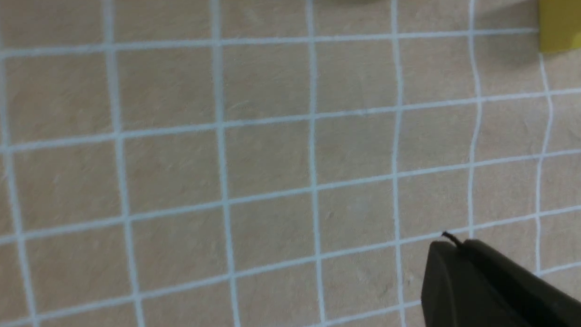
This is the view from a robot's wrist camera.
**Question:** Estimate depth: the spot at x=309, y=255.
**Answer:** 9.3 inches

**Question:** Between the spot at x=574, y=242 and the spot at x=375, y=91, what's the distance?
**Answer:** 6.9 inches

**Question:** the spot at x=375, y=91 vs the spot at x=574, y=242, which is further away
**Answer:** The spot at x=574, y=242

**Question:** Report the point-to-point distance between the spot at x=98, y=196 and the spot at x=488, y=244.
**Answer:** 9.0 inches

